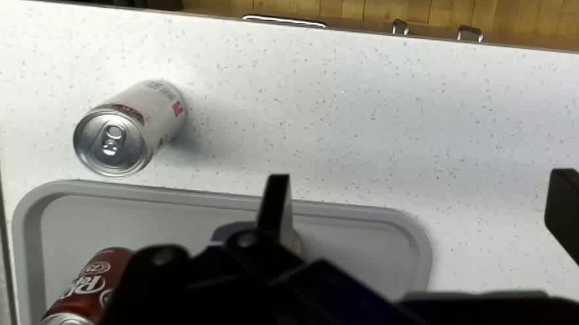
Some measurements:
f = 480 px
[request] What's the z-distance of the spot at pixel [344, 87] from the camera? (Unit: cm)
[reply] 43.6 centimeters.
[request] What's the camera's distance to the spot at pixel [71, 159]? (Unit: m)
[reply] 0.477 meters.
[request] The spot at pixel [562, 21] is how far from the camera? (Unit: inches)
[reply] 45.8 inches.
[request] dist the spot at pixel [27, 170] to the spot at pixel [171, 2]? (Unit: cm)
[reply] 72.3 centimeters.
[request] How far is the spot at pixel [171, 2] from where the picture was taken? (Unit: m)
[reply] 1.104 meters.
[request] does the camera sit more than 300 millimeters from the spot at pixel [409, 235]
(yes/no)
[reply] Yes.
